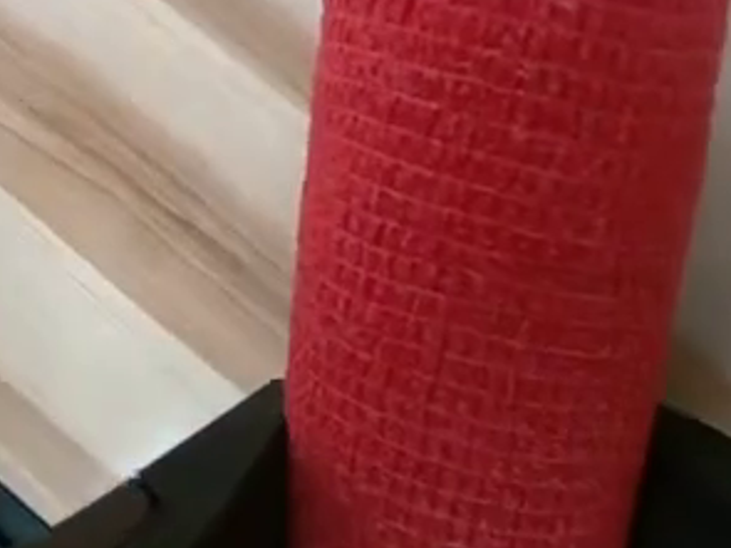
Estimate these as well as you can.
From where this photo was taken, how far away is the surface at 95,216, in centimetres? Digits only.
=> 12.4
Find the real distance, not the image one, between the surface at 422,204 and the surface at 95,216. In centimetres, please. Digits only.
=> 7.0
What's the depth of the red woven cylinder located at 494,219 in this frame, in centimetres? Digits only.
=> 7.0
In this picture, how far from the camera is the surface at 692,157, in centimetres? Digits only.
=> 7.3
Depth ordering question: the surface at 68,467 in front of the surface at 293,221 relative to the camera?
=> No.
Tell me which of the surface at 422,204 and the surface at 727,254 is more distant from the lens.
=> surface at 727,254
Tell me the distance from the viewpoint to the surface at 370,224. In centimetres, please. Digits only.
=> 7.4
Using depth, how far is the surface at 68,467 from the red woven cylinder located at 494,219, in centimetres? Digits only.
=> 10.4
